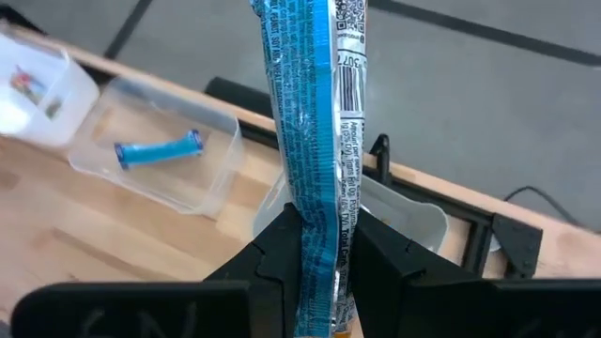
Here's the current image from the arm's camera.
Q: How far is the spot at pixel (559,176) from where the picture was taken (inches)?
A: 48.7 in.
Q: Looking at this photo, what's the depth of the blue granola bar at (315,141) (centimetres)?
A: Approximately 8.7 cm.
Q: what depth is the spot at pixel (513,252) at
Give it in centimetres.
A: Close to 37.4 cm.
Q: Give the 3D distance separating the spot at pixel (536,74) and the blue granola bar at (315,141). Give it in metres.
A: approx 1.726 m
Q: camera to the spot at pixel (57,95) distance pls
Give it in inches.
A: I'd say 17.0 in.
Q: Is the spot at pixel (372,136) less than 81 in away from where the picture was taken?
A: Yes
